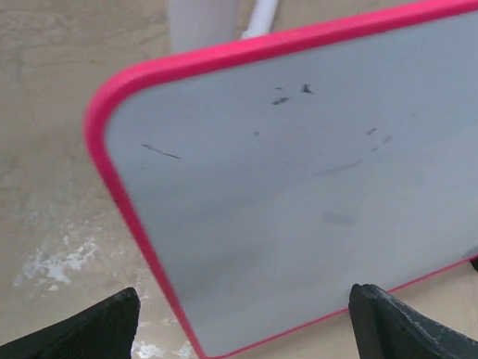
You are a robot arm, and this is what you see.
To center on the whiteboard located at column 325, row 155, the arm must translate right.
